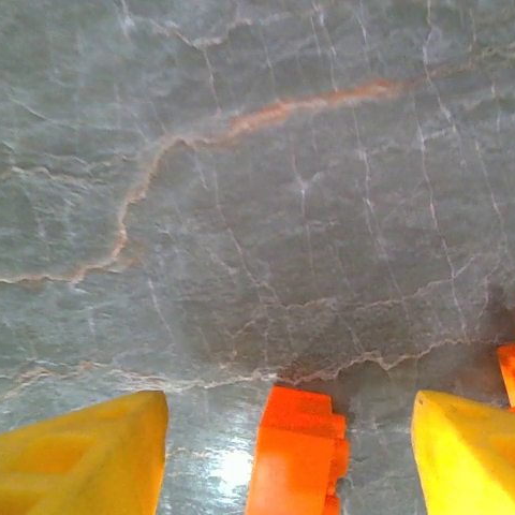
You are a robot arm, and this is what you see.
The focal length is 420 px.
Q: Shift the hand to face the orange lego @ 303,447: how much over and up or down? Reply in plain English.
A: Jog 0.3 centimeters to the right and 1.5 centimeters down.
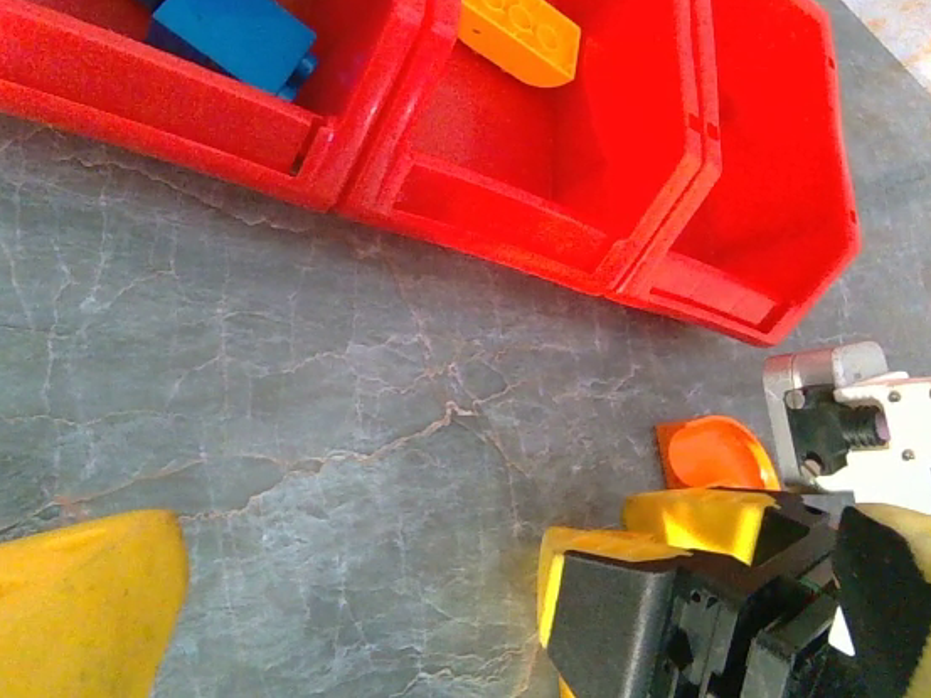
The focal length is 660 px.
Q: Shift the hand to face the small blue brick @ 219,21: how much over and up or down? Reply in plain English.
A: Jog 8.6 centimeters to the left and 6.1 centimeters up.
